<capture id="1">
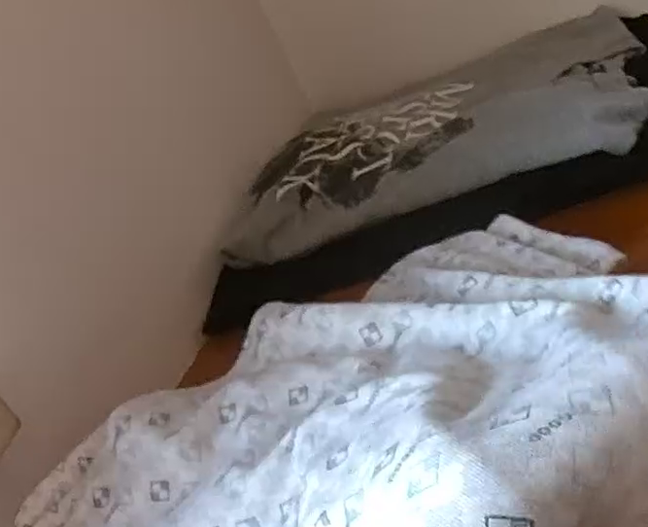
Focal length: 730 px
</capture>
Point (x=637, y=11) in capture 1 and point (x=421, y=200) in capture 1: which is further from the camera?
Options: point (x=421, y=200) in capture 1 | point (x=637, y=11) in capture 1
point (x=637, y=11) in capture 1
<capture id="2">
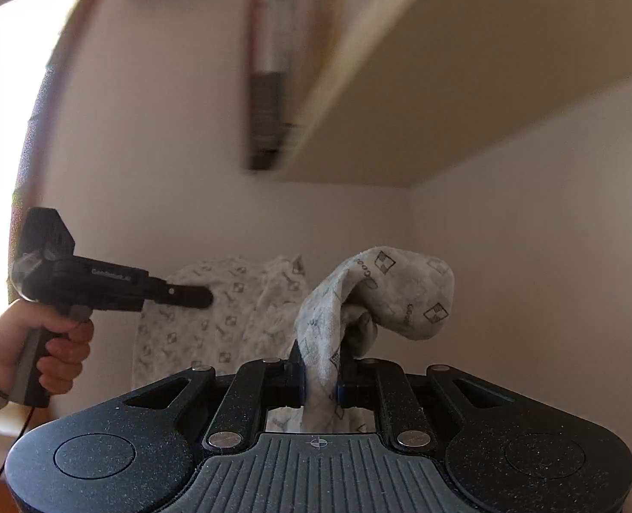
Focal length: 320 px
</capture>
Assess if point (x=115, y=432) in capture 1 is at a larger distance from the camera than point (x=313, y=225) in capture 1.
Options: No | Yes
No
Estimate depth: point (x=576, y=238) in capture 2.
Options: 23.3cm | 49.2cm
23.3cm
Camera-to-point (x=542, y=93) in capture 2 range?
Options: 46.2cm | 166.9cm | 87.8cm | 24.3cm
24.3cm
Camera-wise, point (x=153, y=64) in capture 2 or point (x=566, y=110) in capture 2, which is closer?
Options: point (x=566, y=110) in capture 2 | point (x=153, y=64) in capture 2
point (x=566, y=110) in capture 2
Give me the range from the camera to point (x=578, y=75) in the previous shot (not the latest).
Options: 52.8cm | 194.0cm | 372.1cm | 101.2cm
52.8cm
